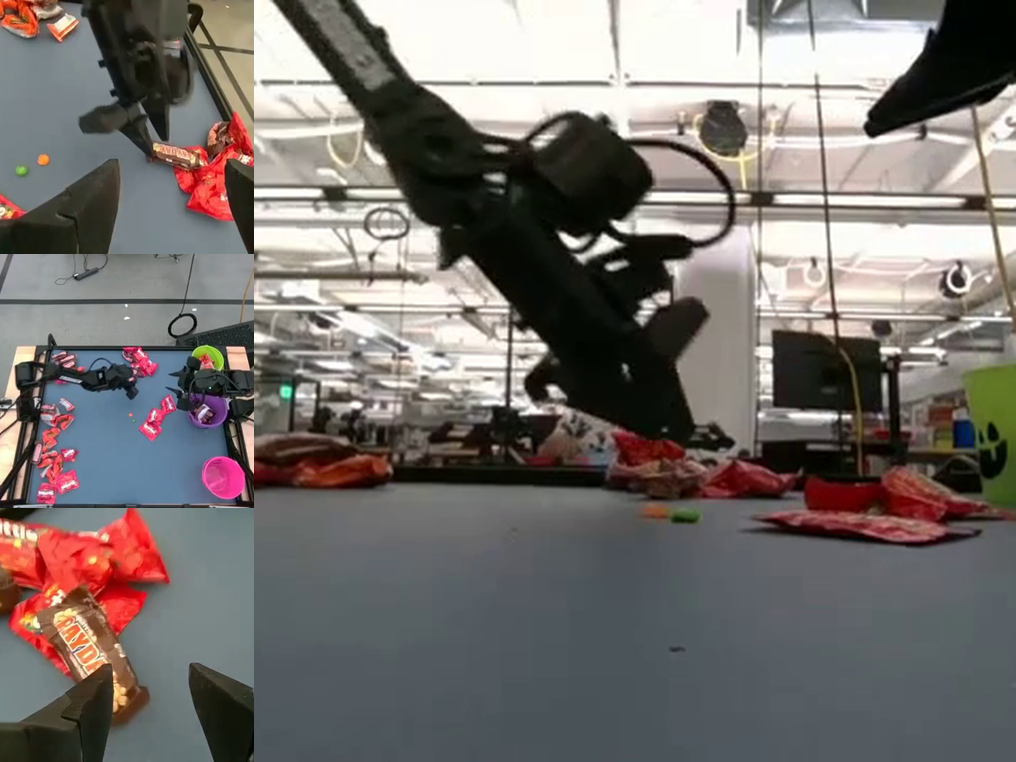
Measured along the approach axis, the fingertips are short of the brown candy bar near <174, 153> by 0.263 m.
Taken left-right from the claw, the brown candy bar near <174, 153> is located 0.031 m to the right.
